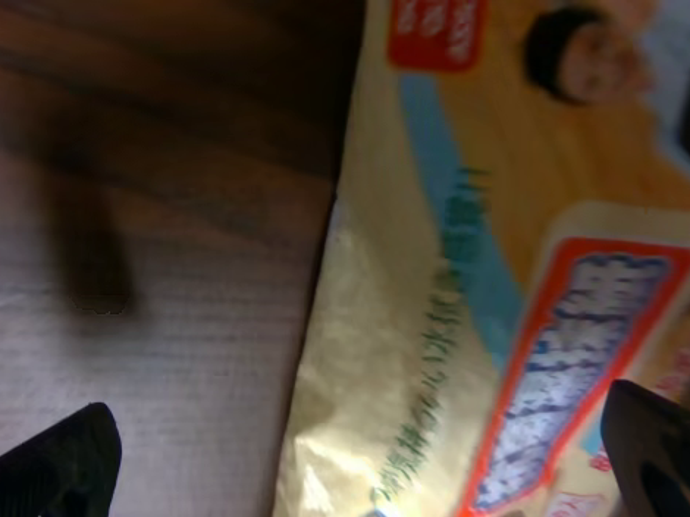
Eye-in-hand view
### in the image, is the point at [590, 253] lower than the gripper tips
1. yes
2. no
2

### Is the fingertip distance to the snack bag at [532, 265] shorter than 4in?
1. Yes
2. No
1

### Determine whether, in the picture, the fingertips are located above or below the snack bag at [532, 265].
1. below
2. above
1

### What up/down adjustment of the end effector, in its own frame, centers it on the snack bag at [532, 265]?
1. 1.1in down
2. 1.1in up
2

